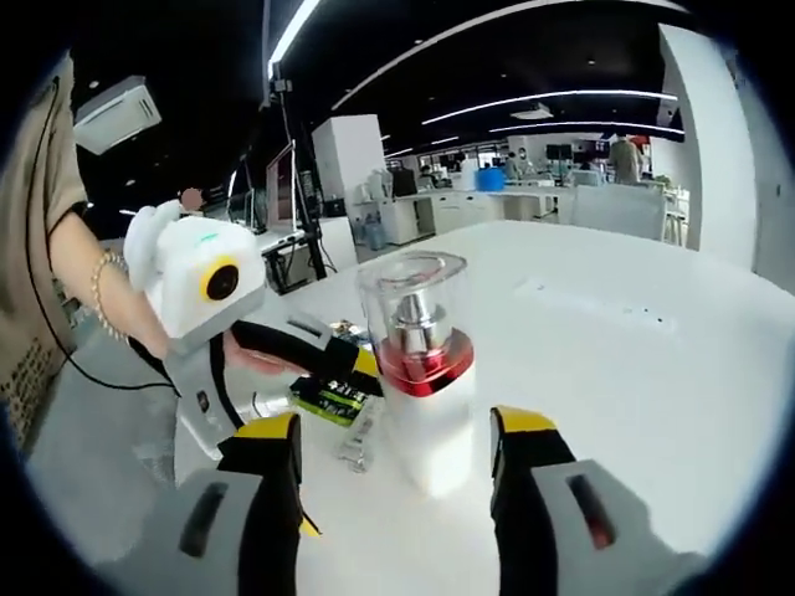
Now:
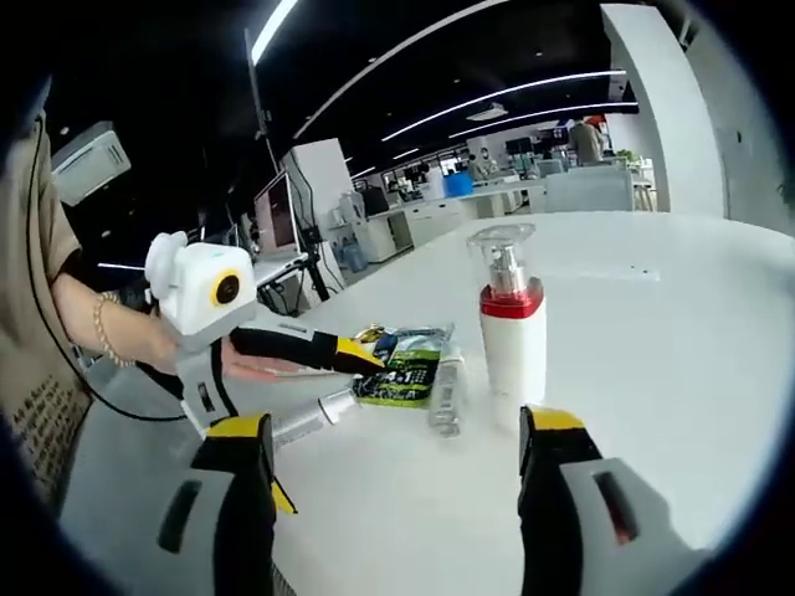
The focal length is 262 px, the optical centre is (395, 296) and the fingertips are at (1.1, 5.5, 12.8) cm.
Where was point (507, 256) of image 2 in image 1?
[416, 305]
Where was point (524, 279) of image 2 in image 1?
[440, 337]
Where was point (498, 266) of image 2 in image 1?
[400, 318]
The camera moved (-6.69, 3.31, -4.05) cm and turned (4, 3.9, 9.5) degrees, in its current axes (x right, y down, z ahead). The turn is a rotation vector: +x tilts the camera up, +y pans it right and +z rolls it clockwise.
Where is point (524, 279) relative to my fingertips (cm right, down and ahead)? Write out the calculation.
In image 1: (440, 337)
Lens distortion: too large to triangulate
Estimated depth ≈ 14.1 cm
Right of the camera ≈ 7.6 cm
Down from the camera ≈ -1.0 cm
Offset = (right, down, depth) − fingertips = (7.6, -1.0, 14.1) − (1.1, 5.5, 12.8) = (6.5, -6.5, 1.3) cm
Between the fingers? no
